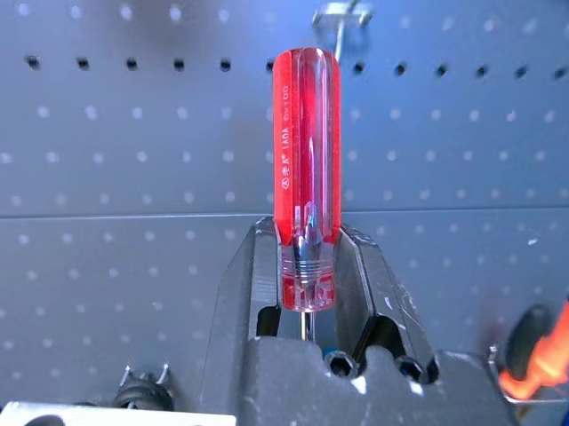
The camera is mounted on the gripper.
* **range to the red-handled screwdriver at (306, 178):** 123 millimeters
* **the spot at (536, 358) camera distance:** 233 millimeters
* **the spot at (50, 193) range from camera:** 211 millimeters
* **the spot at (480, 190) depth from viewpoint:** 220 millimeters
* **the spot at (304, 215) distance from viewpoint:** 121 millimeters
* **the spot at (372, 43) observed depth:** 193 millimeters
